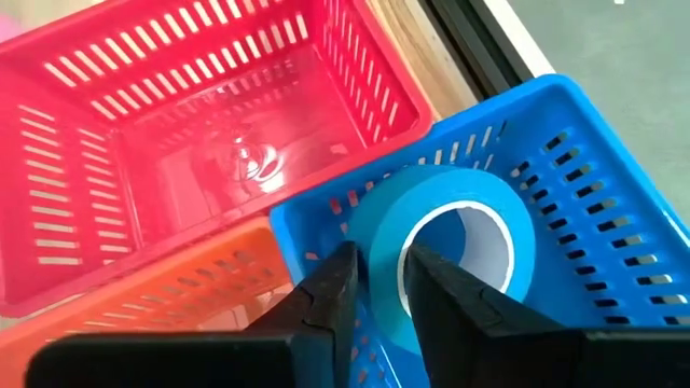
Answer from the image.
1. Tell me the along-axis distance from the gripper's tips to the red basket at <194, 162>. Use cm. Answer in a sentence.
Along where the gripper points, the separation between its tips and the red basket at <194, 162> is 8.2 centimeters.
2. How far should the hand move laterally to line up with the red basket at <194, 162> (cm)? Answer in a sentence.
The TCP must translate sideways to align with the red basket at <194, 162>, by 9.3 centimeters left.
